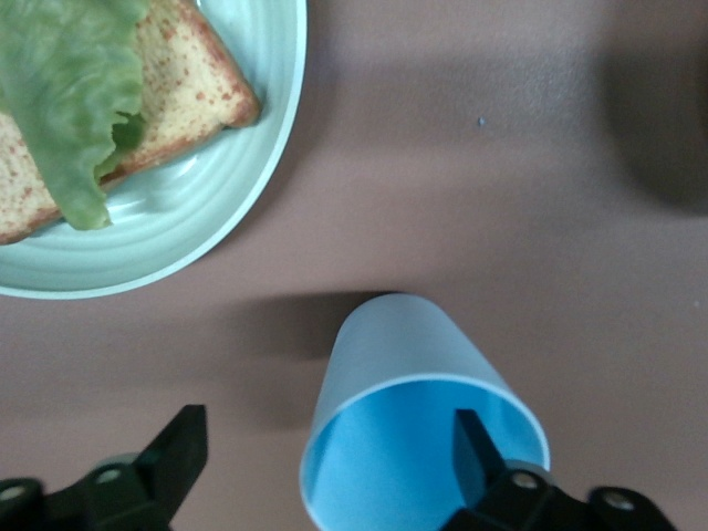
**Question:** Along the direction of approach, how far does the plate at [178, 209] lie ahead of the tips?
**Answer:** Approximately 2.0 centimeters

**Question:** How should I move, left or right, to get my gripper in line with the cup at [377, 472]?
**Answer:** Right

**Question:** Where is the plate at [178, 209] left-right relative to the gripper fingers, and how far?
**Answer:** Left by 6.4 centimeters

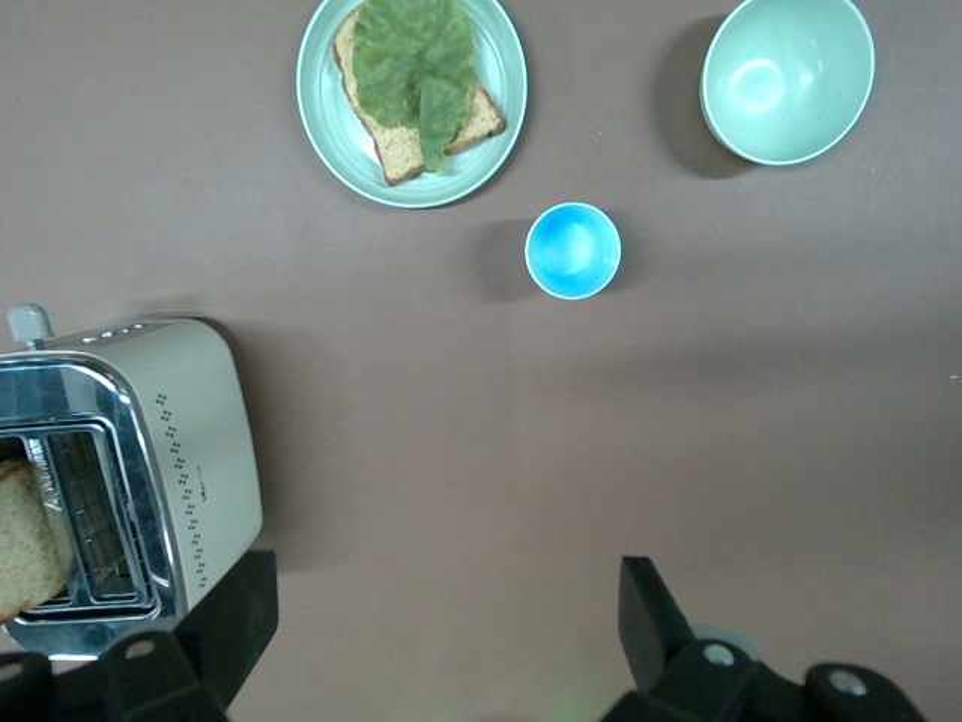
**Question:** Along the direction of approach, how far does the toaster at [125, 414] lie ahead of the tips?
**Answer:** Approximately 25.0 centimeters

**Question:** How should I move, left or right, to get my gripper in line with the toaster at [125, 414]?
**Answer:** Left

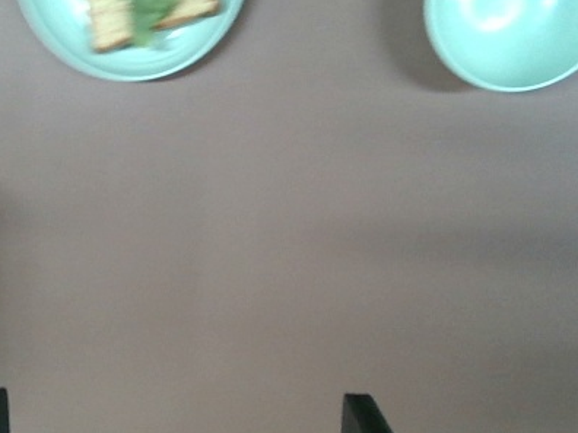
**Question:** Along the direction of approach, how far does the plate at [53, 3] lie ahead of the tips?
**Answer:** Approximately 34.9 centimeters

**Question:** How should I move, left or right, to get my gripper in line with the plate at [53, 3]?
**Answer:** Left

